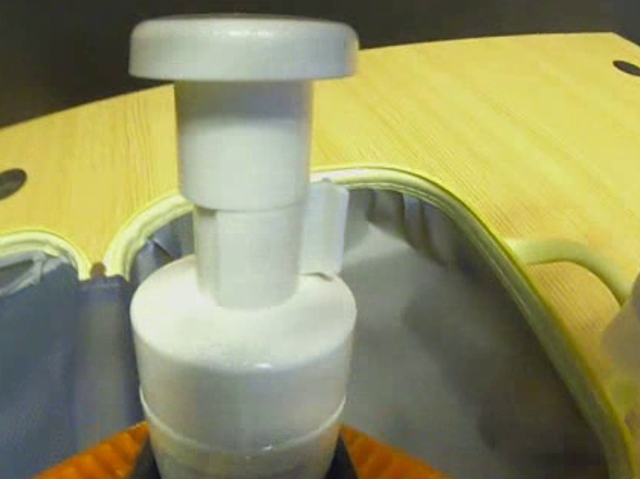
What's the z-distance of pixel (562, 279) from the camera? 323 millimetres
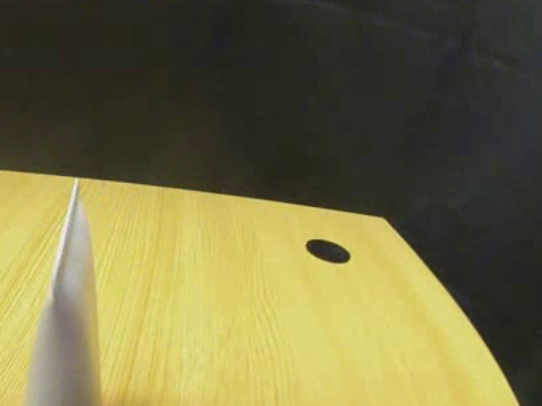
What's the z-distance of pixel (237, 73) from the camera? 472 millimetres
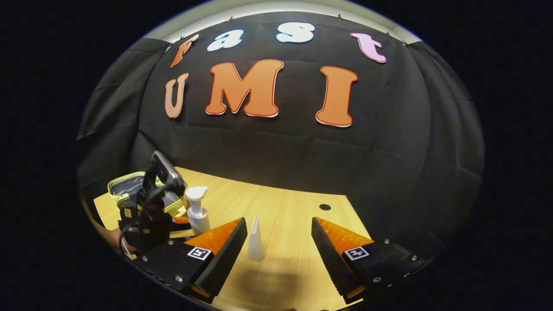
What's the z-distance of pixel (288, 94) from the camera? 469 millimetres
